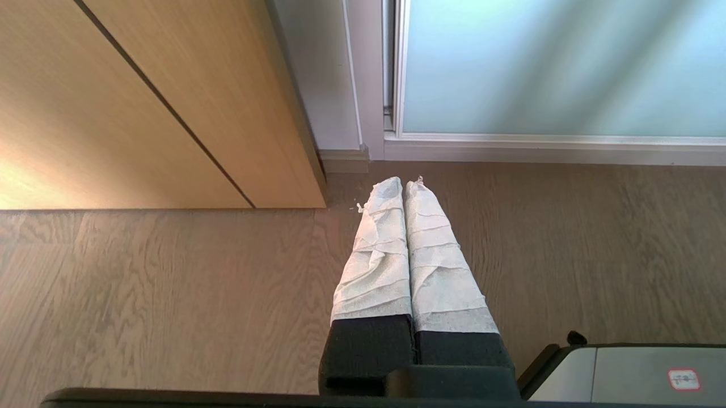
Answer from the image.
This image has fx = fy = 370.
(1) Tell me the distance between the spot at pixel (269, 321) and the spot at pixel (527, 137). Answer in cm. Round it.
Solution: ~63 centimetres
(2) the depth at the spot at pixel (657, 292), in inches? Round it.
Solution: ~27 inches
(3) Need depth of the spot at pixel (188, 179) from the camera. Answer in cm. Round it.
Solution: ~66 centimetres
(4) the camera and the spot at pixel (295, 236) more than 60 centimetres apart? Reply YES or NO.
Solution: YES
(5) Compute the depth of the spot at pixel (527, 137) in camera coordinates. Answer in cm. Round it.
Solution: ~76 centimetres
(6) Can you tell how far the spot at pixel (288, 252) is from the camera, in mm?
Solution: ~752 millimetres
